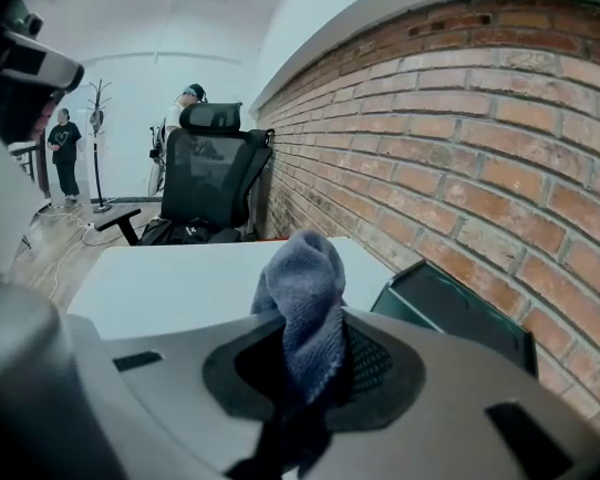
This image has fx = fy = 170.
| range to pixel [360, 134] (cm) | 42.3 |
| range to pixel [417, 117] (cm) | 25.8 |
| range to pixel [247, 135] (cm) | 69.7 |
